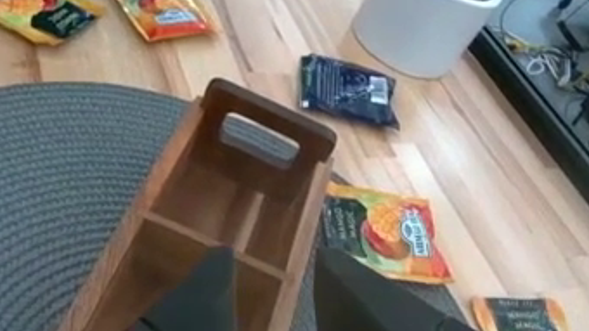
If this photo were mirrored horizontally, would the dark sachet at pixel (345,90) appear to the left or right of the orange-yellow tea sachet at pixel (168,16)?
left
With a horizontal ruler's zero at the left edge of the photo, which has the larger reading, the orange-yellow tea sachet at pixel (168,16) or the dark sachet at pixel (345,90)?
the dark sachet
